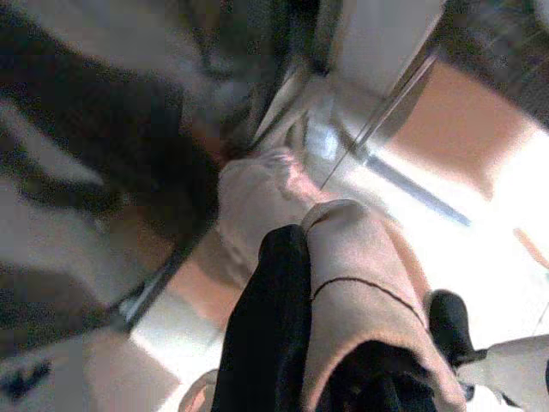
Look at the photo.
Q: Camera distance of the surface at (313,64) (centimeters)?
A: Around 75.4 cm.
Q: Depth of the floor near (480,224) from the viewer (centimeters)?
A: I'd estimate 70.6 cm.
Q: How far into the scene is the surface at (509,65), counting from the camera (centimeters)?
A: Roughly 36.9 cm.
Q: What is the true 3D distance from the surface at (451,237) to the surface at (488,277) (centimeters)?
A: roughly 10.5 cm
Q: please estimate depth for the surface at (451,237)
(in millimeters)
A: 703 mm, roughly.
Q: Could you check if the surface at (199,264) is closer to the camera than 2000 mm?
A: yes
